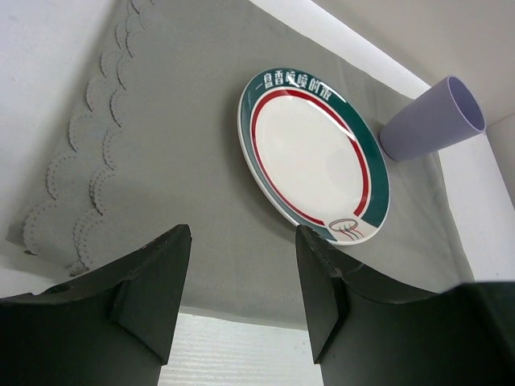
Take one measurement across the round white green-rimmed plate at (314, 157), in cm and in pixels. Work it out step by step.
True size ≈ 19.5 cm
Opposite edges: (258, 74), (368, 238)
Apparent size = √((368 - 258)² + (238 - 74)²) = 197 px
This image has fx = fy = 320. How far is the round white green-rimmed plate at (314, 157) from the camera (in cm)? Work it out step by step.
Depth = focal length × true size / apparent size = 320 × 19.5 / 197 = 31.7 cm
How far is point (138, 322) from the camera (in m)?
0.084
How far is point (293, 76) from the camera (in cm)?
34.8
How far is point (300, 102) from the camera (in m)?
0.355
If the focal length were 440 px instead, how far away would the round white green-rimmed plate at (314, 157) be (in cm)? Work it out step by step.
Depth = focal length × true size / apparent size = 440 × 19.5 / 197 = 43.6 cm
